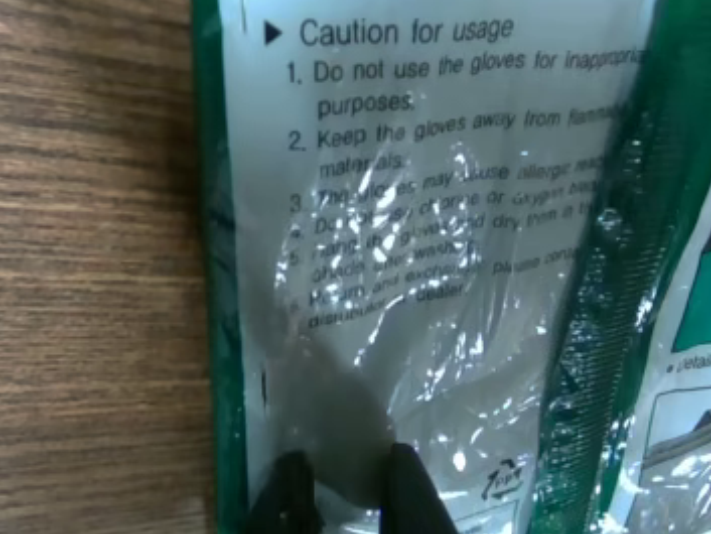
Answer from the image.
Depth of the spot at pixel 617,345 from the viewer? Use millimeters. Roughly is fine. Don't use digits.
one hundred three millimetres
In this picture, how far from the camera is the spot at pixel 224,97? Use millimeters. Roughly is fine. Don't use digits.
sixty-seven millimetres
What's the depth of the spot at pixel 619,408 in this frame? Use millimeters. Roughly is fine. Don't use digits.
one hundred ten millimetres
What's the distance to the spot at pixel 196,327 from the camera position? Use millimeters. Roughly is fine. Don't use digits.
eighty-five millimetres
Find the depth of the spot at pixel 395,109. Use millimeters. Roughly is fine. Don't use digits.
seventy-one millimetres
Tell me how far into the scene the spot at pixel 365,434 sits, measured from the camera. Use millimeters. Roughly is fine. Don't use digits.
ninety-two millimetres
